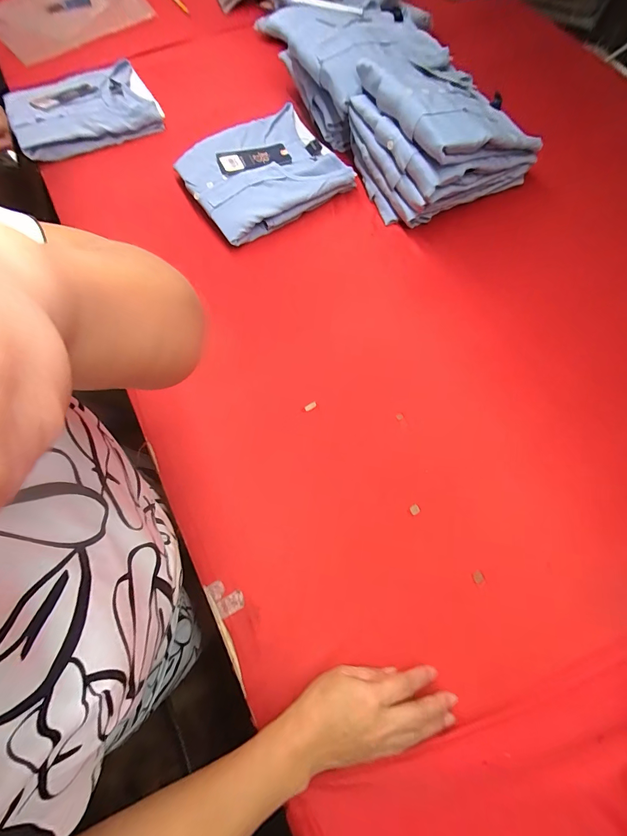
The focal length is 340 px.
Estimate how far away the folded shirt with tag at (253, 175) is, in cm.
60.1
